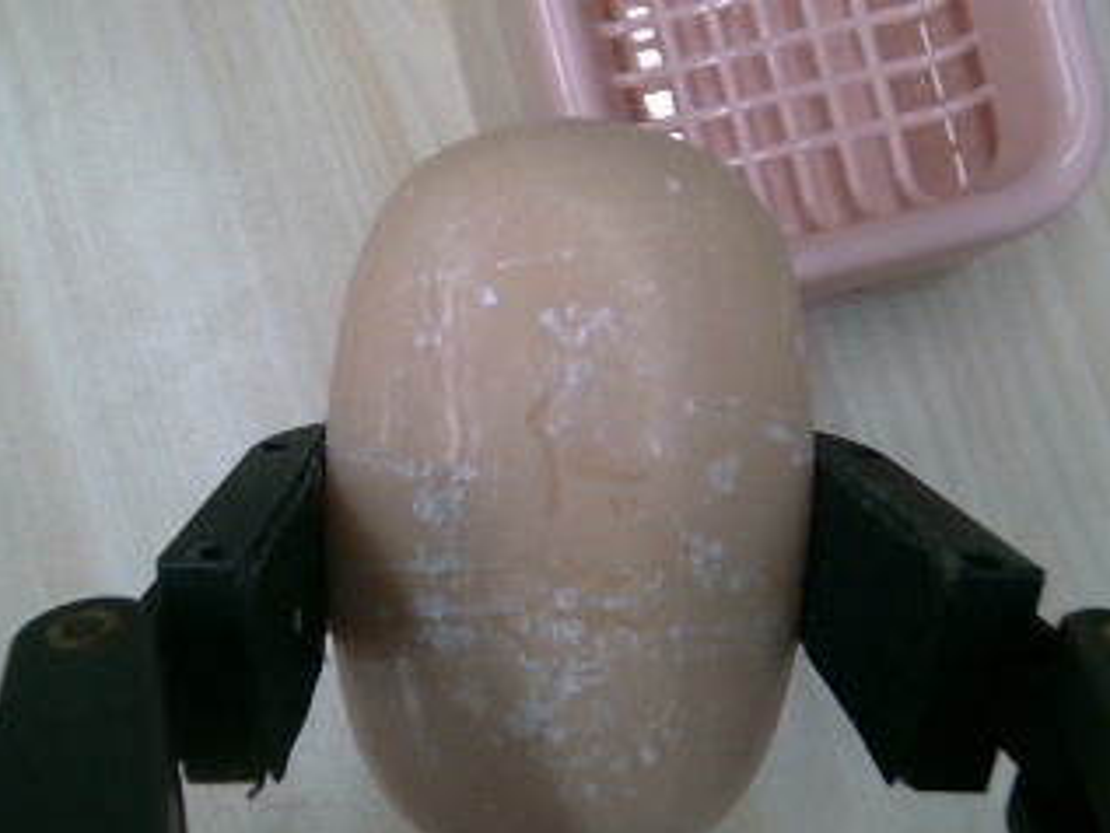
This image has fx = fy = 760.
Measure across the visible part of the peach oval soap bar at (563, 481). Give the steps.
Real size ≈ 5.0 cm
Endpoints: (327, 481), (810, 481)
Size in pixels = 810 - 327 = 483 px
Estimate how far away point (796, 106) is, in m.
0.14
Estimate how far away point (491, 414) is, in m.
0.07
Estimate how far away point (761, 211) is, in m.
0.08
